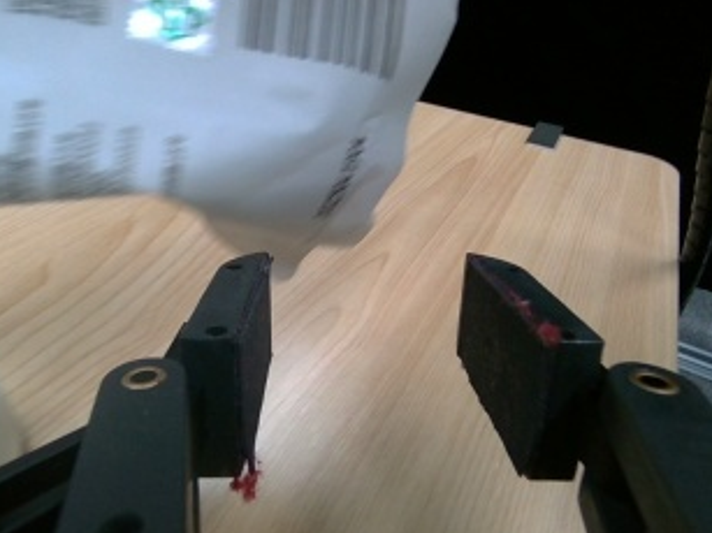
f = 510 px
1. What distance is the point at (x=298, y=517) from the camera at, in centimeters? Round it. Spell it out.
fifteen centimetres
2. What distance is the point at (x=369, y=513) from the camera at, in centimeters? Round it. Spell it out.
fifteen centimetres
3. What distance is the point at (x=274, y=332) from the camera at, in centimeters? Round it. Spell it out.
twenty-one centimetres
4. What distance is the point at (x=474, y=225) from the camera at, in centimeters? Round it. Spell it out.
twenty-nine centimetres
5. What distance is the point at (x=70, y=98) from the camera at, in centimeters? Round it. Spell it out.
eight centimetres
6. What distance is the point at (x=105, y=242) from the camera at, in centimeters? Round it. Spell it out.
twenty-five centimetres
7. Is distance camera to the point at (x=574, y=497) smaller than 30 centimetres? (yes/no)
yes
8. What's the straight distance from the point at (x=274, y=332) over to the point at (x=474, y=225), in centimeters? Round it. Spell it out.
fourteen centimetres
